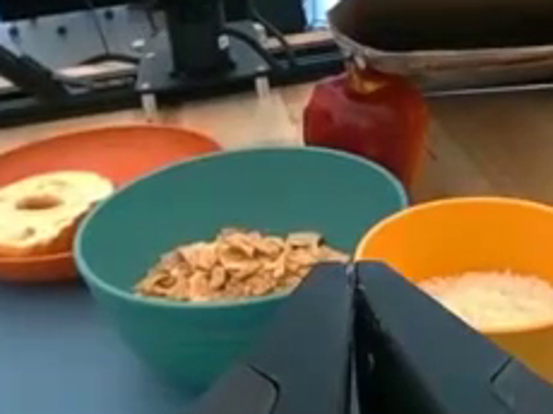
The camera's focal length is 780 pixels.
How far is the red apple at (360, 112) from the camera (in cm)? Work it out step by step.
True size ≈ 7.3 cm
Edge pixels: (310, 92), (424, 139)
Size in pixels = √((424 - 310)² + (139 - 92)²) = 123 px
Distance from the camera = focal length · true size / size in pixels = 780 · 7.3 / 123 = 46.3 cm
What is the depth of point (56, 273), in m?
0.436
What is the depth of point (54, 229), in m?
0.459
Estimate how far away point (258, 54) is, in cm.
74.2
